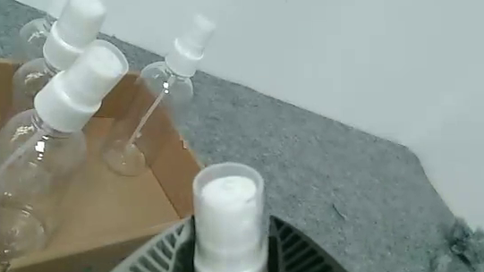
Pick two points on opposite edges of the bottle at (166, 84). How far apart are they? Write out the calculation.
True span ≈ 16.8 cm
Edges: (116, 171), (205, 18)
Apparent span = √((205 - 116)² + (171 - 18)²) = 177 px
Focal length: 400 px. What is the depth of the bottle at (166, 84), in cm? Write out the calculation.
Depth = focal length · true span / apparent span = 400 · 16.8 / 177 = 38.0 cm
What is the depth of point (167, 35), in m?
0.560
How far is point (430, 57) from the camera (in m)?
0.703
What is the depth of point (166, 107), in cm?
37.1
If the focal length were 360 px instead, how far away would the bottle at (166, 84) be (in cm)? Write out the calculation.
Depth = focal length · true span / apparent span = 360 · 16.8 / 177 = 34.2 cm
